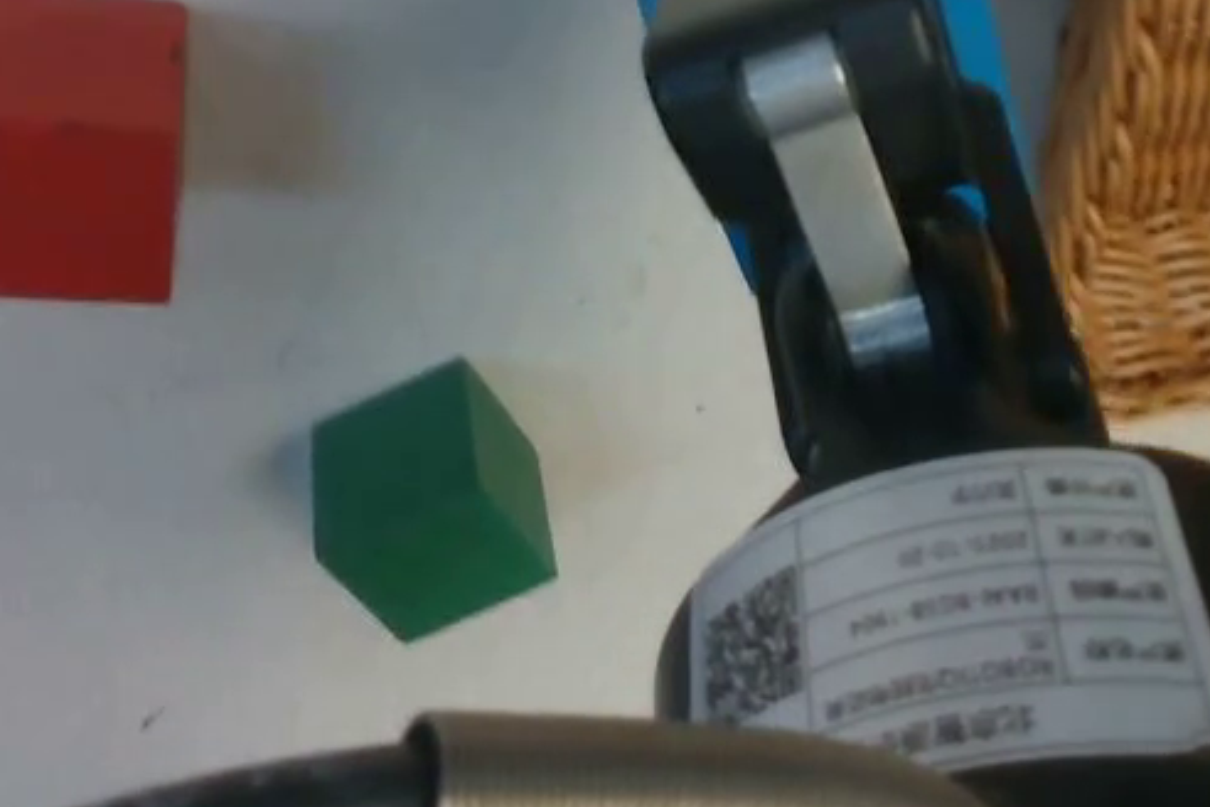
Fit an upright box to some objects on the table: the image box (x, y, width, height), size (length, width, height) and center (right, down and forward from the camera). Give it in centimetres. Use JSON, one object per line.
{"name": "green block", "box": [312, 359, 244, 283], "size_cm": [5.2, 4.6, 5.0], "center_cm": [-4.8, 2.4, 43.4]}

